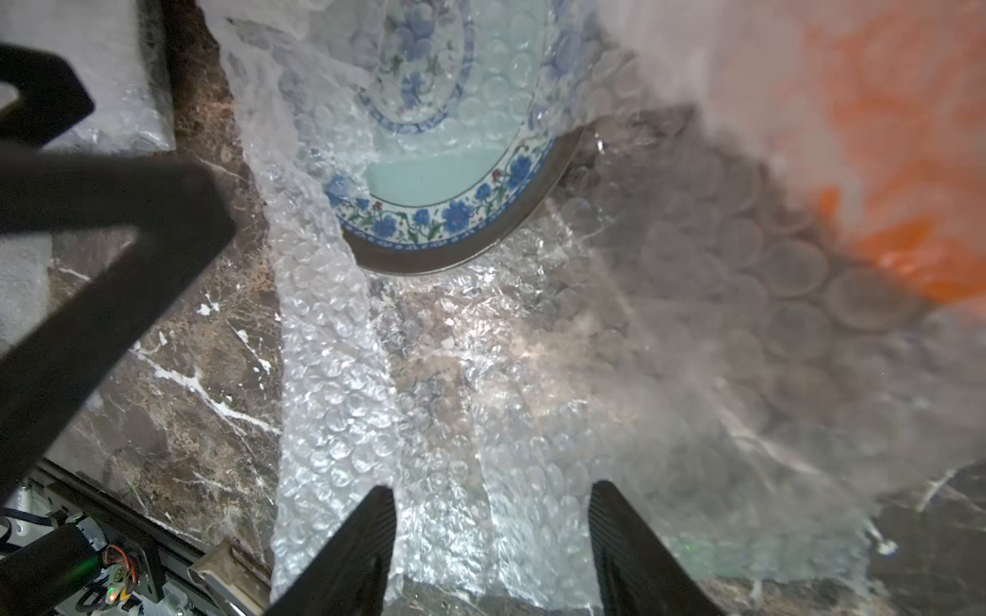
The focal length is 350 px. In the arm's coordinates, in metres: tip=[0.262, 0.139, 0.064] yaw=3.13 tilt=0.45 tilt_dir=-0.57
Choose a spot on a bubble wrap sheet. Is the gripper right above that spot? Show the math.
Bubble wrap sheet: pixel (108, 35)
Where the gripper would land: (543, 403)
Gap right in the image ≈ -0.204 m
Gap up in the image ≈ 0.147 m
Image right, in the arm's axes = (cos(yaw), sin(yaw)) = (cos(3.13), sin(3.13)) = (-1.000, 0.012)
Image up, in the arm's axes = (-sin(yaw), cos(yaw)) = (-0.012, -1.000)
Move = gap right · image right + gap up · image up = -0.204 · (-1.000, 0.012) + 0.147 · (-0.012, -1.000) = (0.202, -0.149) m
Target = tip + move = (0.262, 0.139) + (0.202, -0.149) = (0.464, -0.010) m
Length of the move = √(0.202² + (-0.149)²) = 0.251 m
Lined up (within 0.02 m)? 0.251 ≥ 0.02, so no
